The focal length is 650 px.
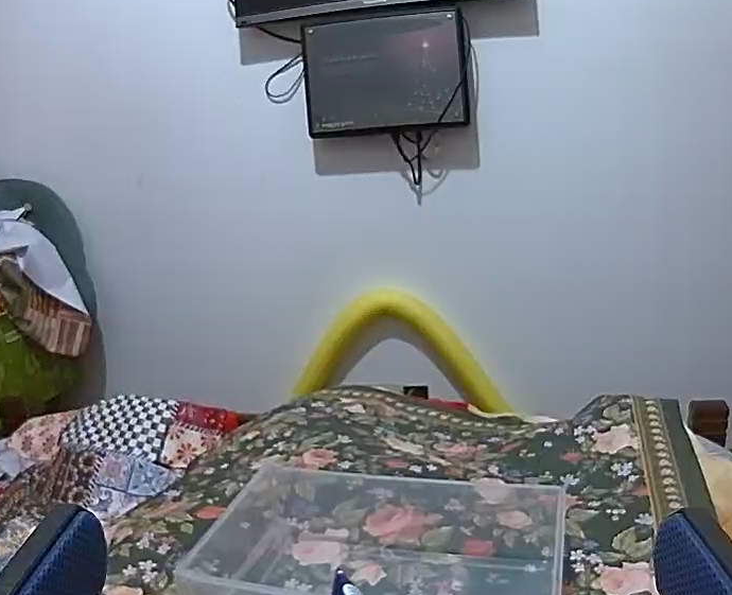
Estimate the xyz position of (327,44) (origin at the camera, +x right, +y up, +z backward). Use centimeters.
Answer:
(-9.4, 61.1, -150.1)

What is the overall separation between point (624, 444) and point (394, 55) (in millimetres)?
1095

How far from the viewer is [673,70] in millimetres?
1408

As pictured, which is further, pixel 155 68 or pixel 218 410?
pixel 155 68

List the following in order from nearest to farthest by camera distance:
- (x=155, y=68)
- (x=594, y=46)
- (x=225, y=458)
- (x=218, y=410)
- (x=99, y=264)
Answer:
(x=225, y=458) < (x=218, y=410) < (x=594, y=46) < (x=155, y=68) < (x=99, y=264)

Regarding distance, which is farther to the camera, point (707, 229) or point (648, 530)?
point (707, 229)

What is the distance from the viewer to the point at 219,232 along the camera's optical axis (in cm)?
175.5

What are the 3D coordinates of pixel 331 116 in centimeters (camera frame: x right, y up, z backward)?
(-8.3, 43.7, -154.1)

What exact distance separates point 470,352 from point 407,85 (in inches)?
27.23

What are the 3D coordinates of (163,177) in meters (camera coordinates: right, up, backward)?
(-0.562, 0.338, -1.754)

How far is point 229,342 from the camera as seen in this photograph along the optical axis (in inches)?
71.58

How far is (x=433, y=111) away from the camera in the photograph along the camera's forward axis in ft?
4.88

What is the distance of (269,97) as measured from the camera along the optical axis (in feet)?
5.39

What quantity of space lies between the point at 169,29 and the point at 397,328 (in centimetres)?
103.7

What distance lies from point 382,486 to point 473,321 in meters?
1.18

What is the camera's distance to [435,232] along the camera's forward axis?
1.63 metres

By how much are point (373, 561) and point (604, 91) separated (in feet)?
4.31

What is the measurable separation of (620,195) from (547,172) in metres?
0.19

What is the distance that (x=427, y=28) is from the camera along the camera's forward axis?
1.44 meters

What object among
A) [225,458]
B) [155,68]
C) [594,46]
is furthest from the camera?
[155,68]

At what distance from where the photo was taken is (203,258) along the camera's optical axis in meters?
1.78

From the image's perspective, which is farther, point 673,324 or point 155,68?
point 155,68

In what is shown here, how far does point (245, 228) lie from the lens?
1737mm
